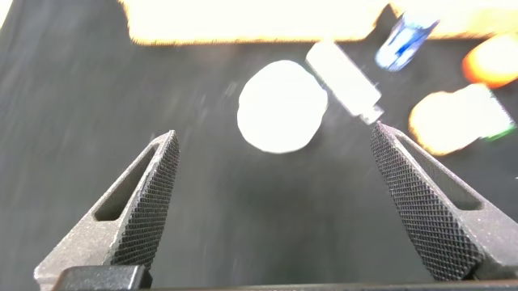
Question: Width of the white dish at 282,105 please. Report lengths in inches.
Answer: I'd estimate 4.3 in.

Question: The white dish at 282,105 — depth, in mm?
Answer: 337 mm from the camera.

